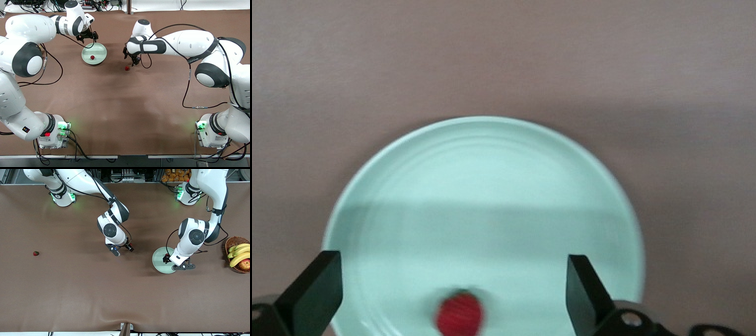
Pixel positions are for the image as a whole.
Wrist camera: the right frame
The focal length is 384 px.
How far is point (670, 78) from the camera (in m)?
0.249
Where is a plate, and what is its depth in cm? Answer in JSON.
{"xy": [486, 185], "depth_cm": 24.9}
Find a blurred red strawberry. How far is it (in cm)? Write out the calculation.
Pixel: (459, 321)
Endpoints: (439, 308), (479, 332)
Size in pixels = √((479 − 439)² + (332 − 308)²) = 47 px
True size ≈ 2.9 cm
Distance from the camera = focal length × true size / size in pixels = 384 × 2.9 / 47 = 23.7 cm
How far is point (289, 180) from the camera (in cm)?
25.2
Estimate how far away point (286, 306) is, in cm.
11.5
